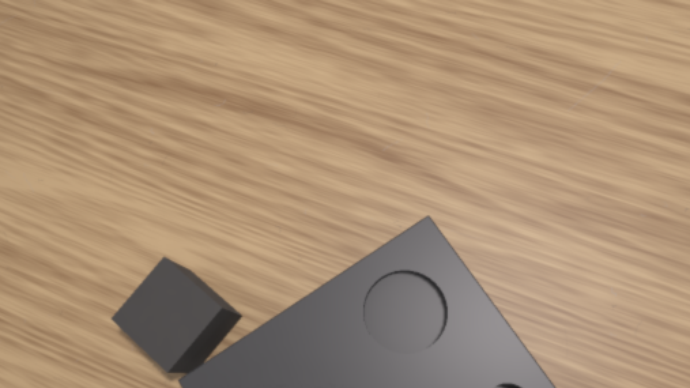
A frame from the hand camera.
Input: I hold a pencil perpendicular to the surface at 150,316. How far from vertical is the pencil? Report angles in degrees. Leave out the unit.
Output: 0
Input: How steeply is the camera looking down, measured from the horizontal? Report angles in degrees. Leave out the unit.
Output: 72
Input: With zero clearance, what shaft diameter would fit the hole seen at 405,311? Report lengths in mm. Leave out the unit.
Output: 25
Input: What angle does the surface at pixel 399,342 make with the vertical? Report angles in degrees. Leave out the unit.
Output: 90
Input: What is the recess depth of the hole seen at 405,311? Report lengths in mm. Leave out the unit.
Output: 5
